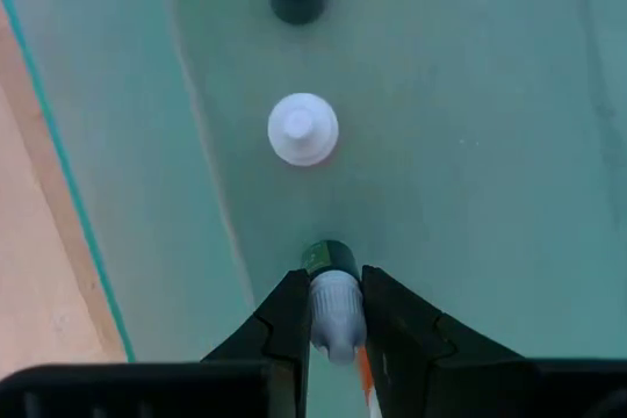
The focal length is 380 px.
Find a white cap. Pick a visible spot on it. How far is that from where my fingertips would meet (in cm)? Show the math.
Where the fingertips would meet: at (330, 278), depth ≈ 11.0 cm
White cap: at (337, 326), depth ≈ 8.6 cm
Forward = object depth - fingertip depth = 8.6 - 11.0 = -2.4 cm
Right of the fingertips ≈ -0.1 cm
Down from the fingertips ≈ 0.7 cm
Distance = √(forward² + right² + down²) = √((-2.4)² + (-0.1)² + 0.7²) = 2.5 cm
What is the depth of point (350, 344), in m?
0.09
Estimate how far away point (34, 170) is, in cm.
14.6
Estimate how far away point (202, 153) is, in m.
0.14
